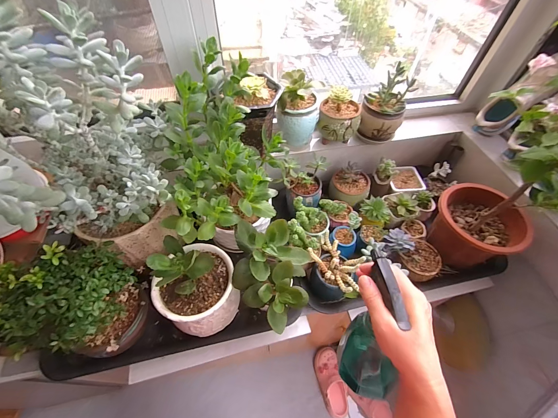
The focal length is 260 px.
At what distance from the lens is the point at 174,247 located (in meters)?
0.463

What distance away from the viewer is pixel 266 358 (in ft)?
4.001

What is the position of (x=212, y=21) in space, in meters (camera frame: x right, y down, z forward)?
(-0.130, -0.367, 0.511)

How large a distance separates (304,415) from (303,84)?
130.8 cm

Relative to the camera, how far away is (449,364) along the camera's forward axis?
3.225 ft

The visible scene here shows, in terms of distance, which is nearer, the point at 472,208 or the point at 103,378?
the point at 472,208

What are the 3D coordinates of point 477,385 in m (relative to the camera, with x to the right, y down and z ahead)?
(0.679, 0.605, 0.895)

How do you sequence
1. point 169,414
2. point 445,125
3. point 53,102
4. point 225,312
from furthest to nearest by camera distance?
point 169,414
point 445,125
point 225,312
point 53,102

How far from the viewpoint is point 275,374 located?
121.0 cm

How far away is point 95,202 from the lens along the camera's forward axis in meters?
0.436

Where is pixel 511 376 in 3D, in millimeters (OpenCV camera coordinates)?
(706, 508, 794)

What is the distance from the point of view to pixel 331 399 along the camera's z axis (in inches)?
43.80

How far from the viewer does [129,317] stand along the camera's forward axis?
1.682 feet

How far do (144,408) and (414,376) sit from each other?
1.249 meters

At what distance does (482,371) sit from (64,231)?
1.240 m

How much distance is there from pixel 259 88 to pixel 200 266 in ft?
1.249

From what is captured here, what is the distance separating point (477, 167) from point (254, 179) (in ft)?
2.384

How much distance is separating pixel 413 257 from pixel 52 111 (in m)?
0.724

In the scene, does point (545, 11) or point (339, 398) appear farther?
point (339, 398)

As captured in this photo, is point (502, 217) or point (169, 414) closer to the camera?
point (502, 217)

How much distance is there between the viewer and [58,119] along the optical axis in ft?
0.969

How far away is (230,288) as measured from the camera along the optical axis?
19.38 inches

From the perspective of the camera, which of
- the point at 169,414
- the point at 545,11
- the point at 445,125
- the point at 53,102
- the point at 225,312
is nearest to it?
the point at 53,102
